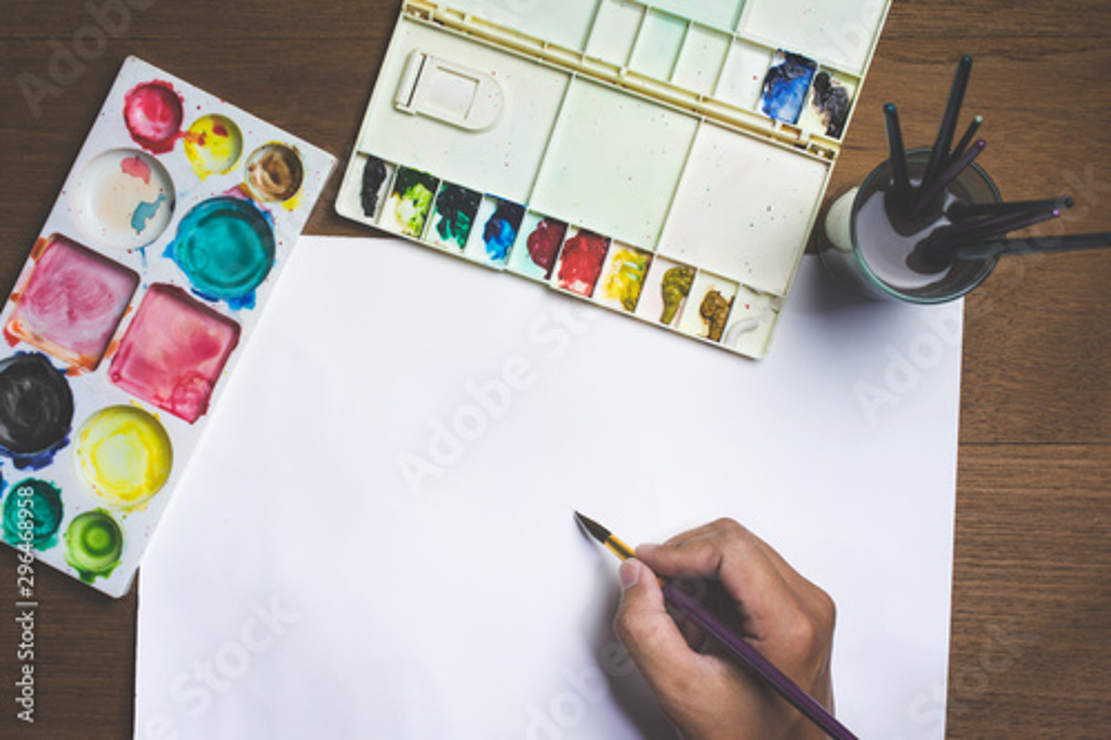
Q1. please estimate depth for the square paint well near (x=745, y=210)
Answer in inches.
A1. It's about 23.3 inches away.

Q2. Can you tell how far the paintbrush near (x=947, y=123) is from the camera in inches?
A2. It's roughly 20.1 inches from the lens.

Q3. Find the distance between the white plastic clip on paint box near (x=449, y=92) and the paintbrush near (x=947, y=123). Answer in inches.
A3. About 9.7 inches, straight-line.

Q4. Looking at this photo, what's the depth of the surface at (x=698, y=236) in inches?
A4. About 23.4 inches.

